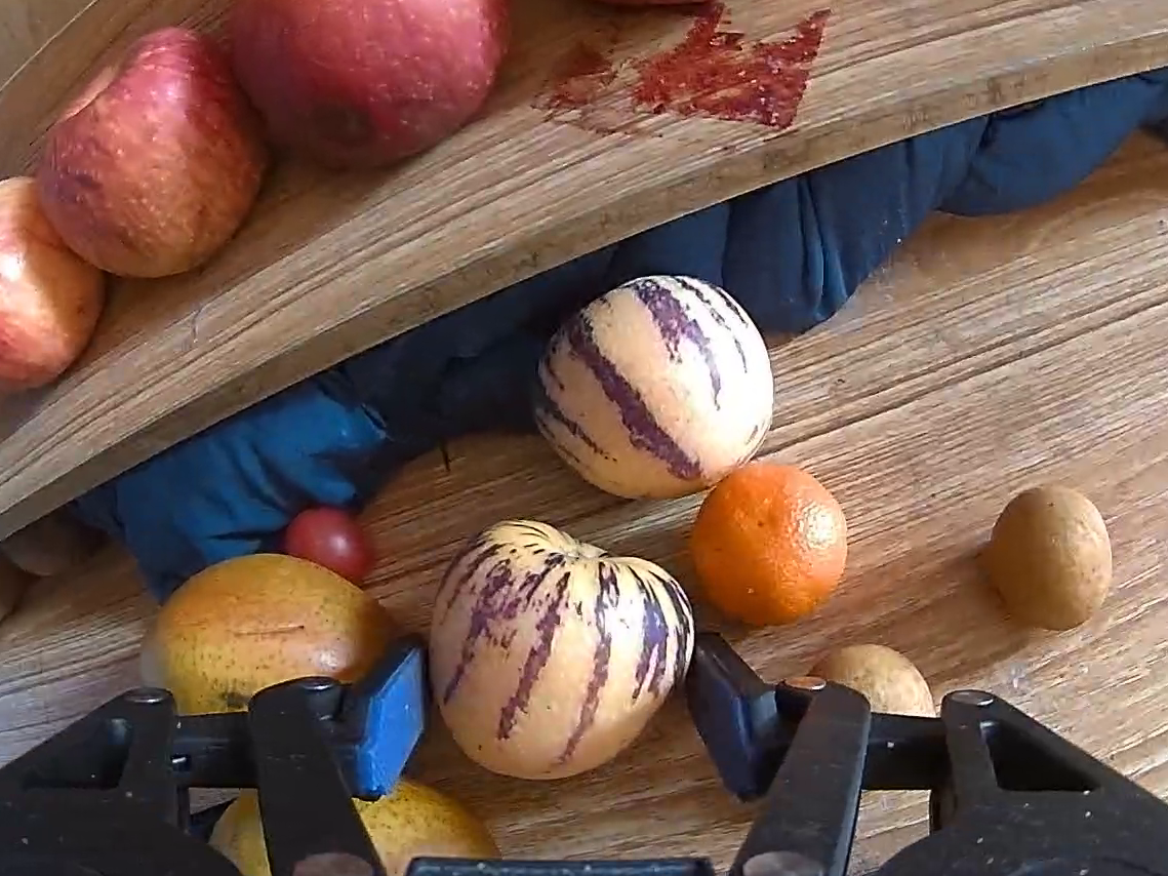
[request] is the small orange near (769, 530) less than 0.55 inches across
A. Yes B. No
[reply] B
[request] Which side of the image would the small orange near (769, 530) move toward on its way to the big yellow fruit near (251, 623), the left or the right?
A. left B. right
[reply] A
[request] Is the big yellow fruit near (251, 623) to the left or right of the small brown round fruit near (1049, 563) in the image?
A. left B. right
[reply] A
